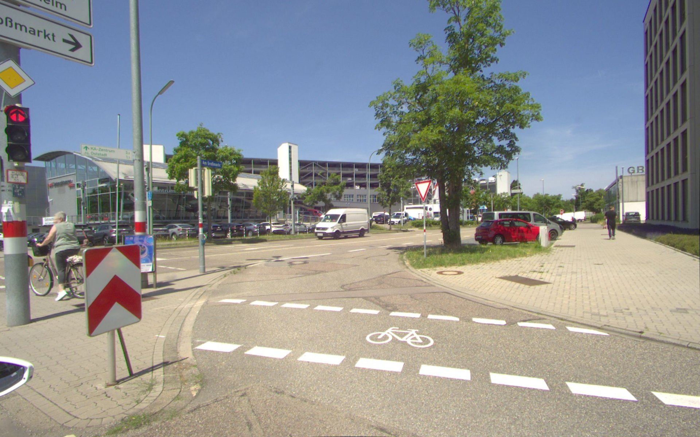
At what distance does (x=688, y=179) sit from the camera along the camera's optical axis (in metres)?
26.3

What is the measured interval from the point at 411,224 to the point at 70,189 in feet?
161

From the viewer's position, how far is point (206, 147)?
26.4 metres

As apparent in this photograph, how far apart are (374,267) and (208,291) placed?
5.73 meters

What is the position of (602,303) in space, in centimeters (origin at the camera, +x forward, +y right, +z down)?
(664, 468, 140)

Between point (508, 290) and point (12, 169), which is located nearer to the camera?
point (508, 290)

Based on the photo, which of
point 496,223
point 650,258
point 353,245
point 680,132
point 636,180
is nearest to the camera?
point 650,258

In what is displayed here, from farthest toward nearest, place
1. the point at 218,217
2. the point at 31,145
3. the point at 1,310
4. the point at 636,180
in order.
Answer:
the point at 636,180 > the point at 218,217 > the point at 1,310 > the point at 31,145

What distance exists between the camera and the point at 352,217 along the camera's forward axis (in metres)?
31.4

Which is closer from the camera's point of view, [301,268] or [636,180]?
[301,268]

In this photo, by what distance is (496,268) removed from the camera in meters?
11.0

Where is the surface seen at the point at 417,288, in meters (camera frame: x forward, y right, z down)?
(8.41, 1.57, 1.43)

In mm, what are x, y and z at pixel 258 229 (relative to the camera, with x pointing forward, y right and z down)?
(37635, -9643, 470)

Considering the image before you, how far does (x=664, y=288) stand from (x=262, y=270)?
10258 mm

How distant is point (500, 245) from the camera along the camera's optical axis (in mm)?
16898

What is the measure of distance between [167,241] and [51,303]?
71.8 ft

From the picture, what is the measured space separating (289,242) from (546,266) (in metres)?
18.9

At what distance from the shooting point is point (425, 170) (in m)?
17.6

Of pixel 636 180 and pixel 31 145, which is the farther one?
pixel 636 180

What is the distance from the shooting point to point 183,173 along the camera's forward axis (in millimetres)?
26003

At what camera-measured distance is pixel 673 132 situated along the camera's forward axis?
1173 inches

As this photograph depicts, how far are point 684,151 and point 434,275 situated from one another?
29.4 m

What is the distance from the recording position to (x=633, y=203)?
57.2 meters
